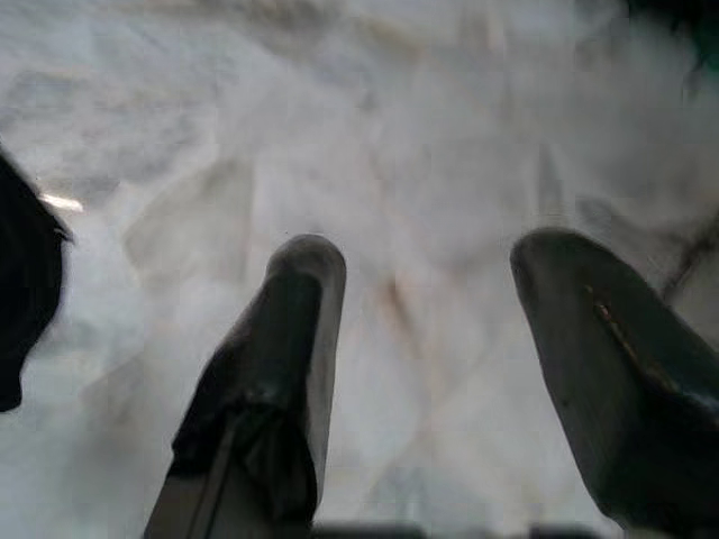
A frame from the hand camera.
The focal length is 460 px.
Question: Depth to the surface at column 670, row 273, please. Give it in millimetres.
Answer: It's roughly 1077 millimetres from the lens.

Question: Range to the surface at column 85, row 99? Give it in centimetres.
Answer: About 108.6 centimetres.

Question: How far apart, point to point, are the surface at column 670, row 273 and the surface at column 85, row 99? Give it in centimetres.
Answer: Somewhere around 144.4 centimetres.

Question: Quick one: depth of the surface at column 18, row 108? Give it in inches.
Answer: Close to 40.9 inches.

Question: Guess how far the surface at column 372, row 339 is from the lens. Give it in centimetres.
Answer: Estimated at 88.8 centimetres.

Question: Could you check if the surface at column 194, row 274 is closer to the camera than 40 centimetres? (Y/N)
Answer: N

